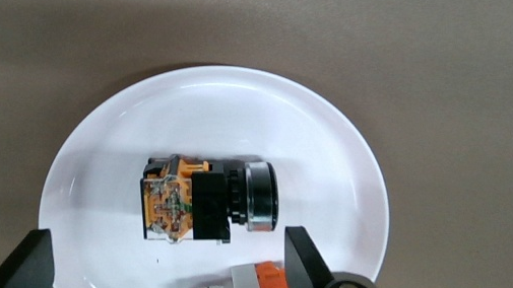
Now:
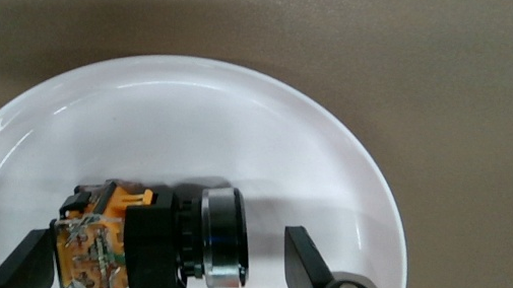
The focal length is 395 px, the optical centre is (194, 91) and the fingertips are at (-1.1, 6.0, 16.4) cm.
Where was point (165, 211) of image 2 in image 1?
[221, 175]
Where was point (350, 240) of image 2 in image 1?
[349, 204]
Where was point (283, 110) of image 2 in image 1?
[305, 107]
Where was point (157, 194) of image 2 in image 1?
[212, 164]
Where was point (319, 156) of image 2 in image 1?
[329, 143]
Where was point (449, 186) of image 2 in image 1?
[423, 168]
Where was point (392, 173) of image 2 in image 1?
[381, 157]
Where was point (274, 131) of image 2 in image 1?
[297, 123]
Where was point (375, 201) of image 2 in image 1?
[368, 177]
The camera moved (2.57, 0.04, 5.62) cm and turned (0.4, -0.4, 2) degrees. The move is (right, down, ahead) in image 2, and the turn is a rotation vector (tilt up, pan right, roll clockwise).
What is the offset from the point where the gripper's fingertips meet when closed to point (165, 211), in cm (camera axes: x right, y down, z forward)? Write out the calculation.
Same point in image 1: (221, 175)
Lens distortion: small
With the camera's turn undone = (221, 175) rotated by (-0.4, 0.4, -2) degrees = (227, 177)
Shift in x = 227 - 165 = 62 px
Pixels from centre = 227 - 194 = 33 px
Depth = (focal length * move right - pixels from centre * move ahead) / shift = (395 * 2.57 - 33 * 5.62) / 62 = (1015.15 - 185.46) / 62 = 829.69 / 62 = 13.4 cm
Right of the camera = (x - centre x) * depth / focal length = (165 - 194) * 13.4 / 395 = -1.0 cm
Down from the camera = (y - centre y) * depth / focal length = (211 - 91) * 13.4 / 395 = 4.1 cm
Offset = (right, down, depth) - fingertips = (-1.0, 4.1, 13.4) - (-1.1, 6.0, 16.4) = (0.1, -1.9, -3.0) cm
Is that point where the fingertips would close? no
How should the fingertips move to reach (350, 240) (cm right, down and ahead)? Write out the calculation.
Same point in image 1: (349, 204)
Lens distortion: small
With the camera's turn undone = (349, 204) rotated by (-0.4, 0.4, -2) degrees = (356, 202)
Shift in y = 202 - 240 = -38 px
Pixels from centre = 202 - 91 = 111 px
Depth = (focal length * move down - pixels from centre * move ahead) / shift = (395 * 0.04 - 111 * 5.62) / (-38) = (15.8 - 623.82) / (-38) = -608.02 / (-38) = 16.0 cm
Right of the camera = (x - centre x) * depth / focal length = (350 - 194) * 16.0 / 395 = 6.3 cm
Down from the camera = (y - centre y) * depth / focal length = (240 - 91) * 16.0 / 395 = 6.0 cm
Offset = (right, down, depth) - fingertips = (6.3, 6.0, 16.0) - (-1.1, 6.0, 16.4) = (7.4, 0.0, -0.4) cm
Is that point where the fingertips would close? no
